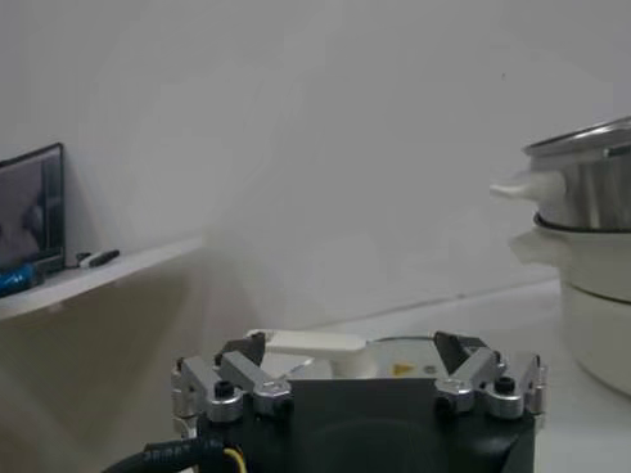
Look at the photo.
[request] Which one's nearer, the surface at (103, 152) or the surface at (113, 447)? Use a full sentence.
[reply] Of the surface at (103, 152) and the surface at (113, 447), the shallower in depth is the surface at (103, 152).
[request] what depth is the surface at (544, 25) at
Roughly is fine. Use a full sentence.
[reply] The scene depth at the surface at (544, 25) is 61 centimeters.
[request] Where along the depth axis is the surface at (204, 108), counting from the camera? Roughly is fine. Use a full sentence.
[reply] Looking through the camera, the surface at (204, 108) is about 74 centimeters away.
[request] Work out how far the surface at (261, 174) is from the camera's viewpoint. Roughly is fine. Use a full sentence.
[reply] In this image, the depth of the surface at (261, 174) is roughly 74 centimeters.
